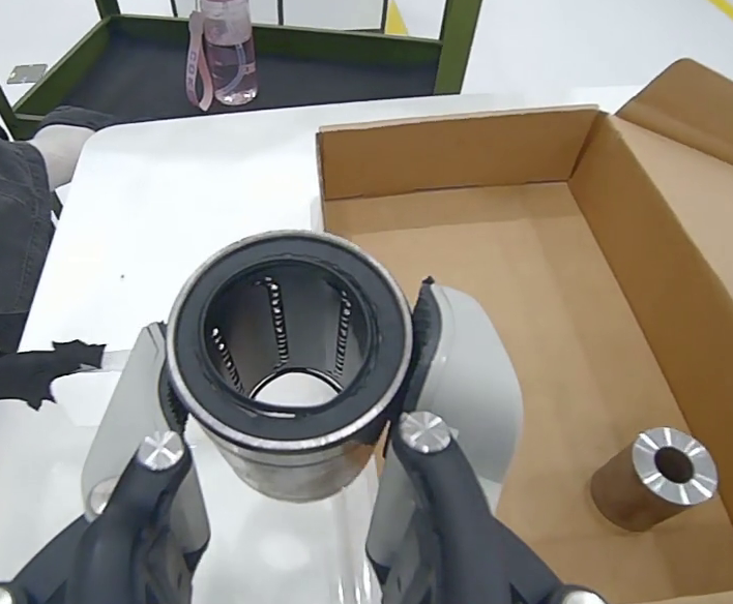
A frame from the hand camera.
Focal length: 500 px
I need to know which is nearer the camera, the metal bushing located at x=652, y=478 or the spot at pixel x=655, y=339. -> the metal bushing located at x=652, y=478
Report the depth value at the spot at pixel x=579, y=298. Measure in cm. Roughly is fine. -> about 36cm
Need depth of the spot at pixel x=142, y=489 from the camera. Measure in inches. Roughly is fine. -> about 3in
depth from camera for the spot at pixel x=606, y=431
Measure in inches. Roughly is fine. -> about 12in
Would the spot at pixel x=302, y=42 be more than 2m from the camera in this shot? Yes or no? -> no
